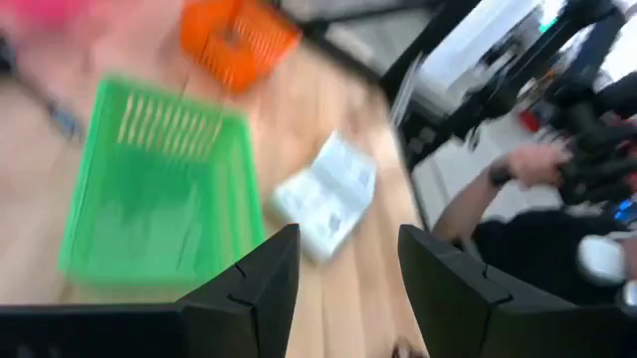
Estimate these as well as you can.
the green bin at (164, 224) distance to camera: 24.8 cm
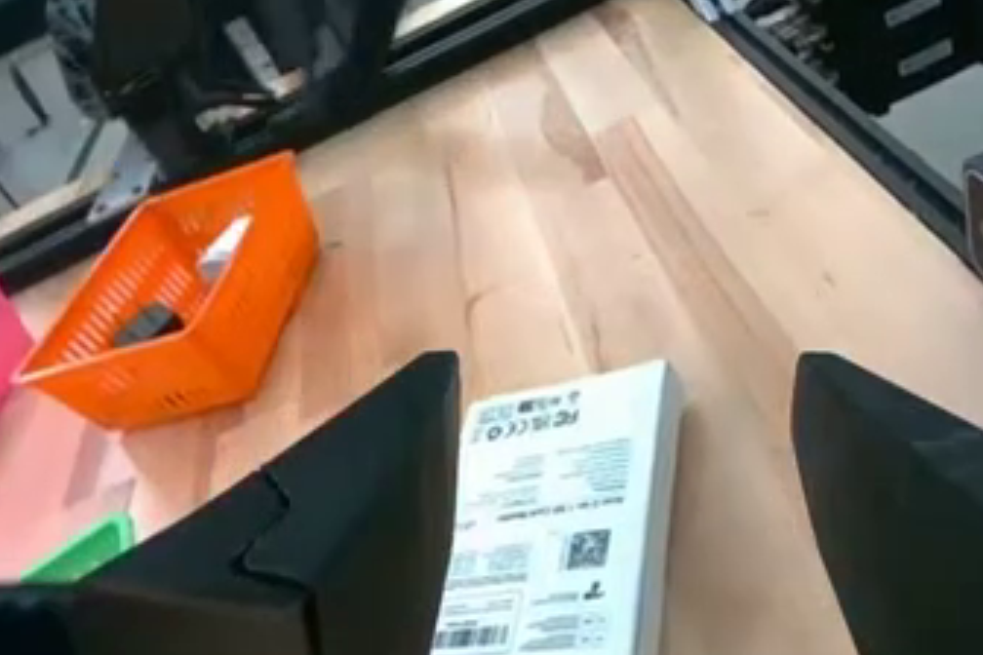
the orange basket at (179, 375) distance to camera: 44.1 cm
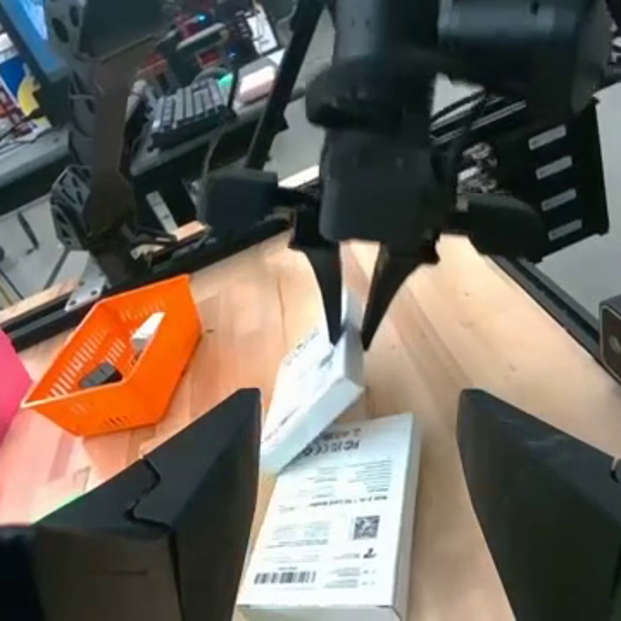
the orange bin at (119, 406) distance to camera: 44.0 cm
